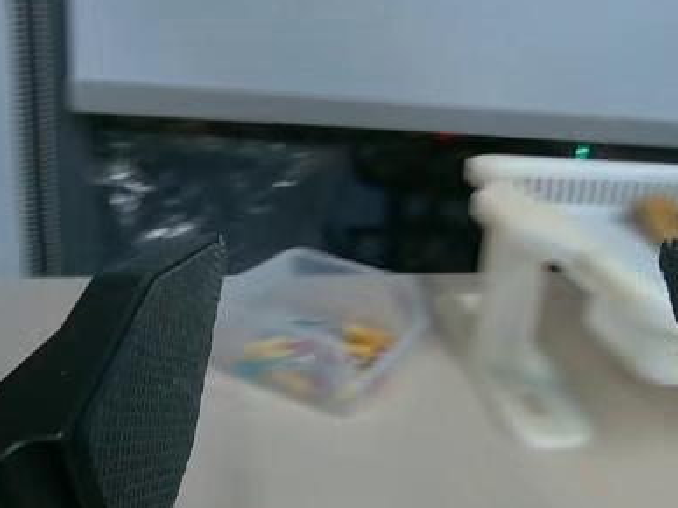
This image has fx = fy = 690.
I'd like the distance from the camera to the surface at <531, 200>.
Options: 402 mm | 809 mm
402 mm
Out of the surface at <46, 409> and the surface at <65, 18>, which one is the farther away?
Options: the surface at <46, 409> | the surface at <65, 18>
the surface at <65, 18>
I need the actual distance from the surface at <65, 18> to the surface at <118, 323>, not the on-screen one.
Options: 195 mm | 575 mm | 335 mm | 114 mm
575 mm
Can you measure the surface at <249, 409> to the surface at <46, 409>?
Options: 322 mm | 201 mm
322 mm
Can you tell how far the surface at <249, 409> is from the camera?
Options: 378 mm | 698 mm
378 mm
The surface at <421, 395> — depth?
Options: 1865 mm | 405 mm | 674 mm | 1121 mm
405 mm
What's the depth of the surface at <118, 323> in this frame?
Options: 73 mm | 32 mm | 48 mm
73 mm
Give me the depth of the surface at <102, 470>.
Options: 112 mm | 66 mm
66 mm
